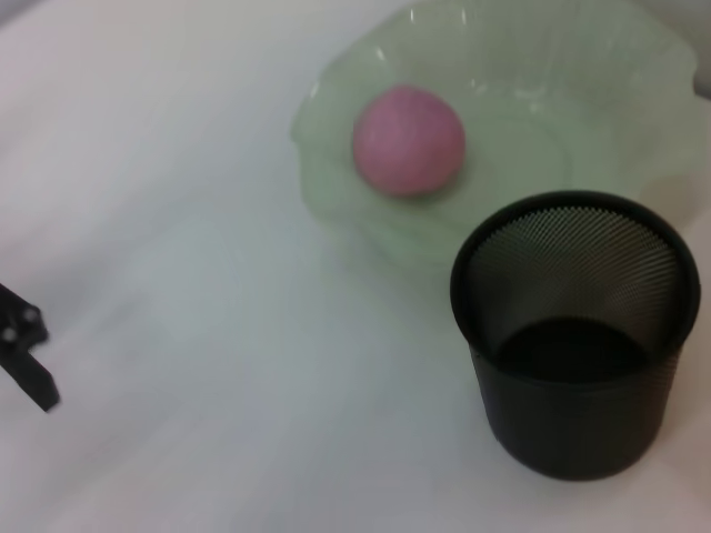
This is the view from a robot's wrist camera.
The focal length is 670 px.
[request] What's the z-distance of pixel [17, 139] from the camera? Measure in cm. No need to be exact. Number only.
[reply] 56
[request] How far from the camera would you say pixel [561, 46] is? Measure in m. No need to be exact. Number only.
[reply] 0.41
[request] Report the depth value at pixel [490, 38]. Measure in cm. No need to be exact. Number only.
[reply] 43
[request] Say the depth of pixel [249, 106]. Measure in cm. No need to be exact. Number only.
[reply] 51
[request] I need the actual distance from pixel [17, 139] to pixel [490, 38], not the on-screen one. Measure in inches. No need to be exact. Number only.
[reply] 15
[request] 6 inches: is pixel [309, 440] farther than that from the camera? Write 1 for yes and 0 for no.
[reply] 1
